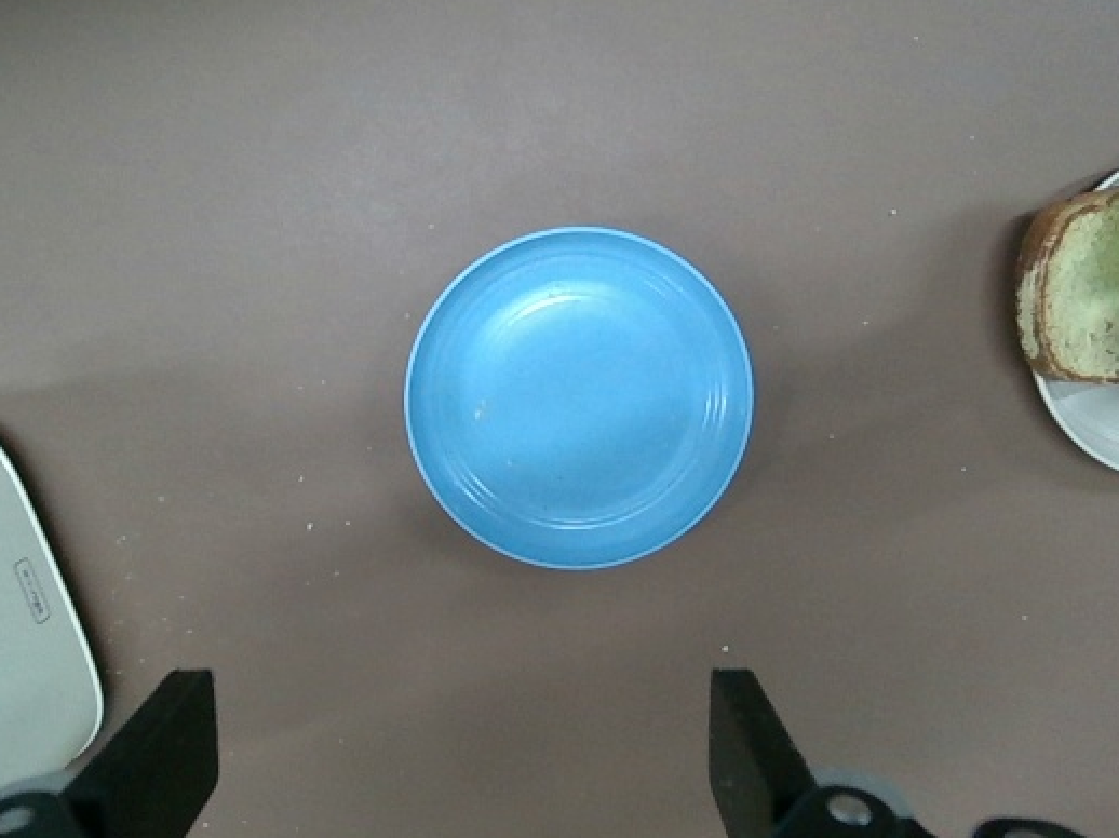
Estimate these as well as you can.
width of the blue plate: 19.8 cm.
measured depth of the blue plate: 48.9 cm.
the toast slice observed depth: 45.4 cm.
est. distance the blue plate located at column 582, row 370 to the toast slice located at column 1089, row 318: 27.9 cm.
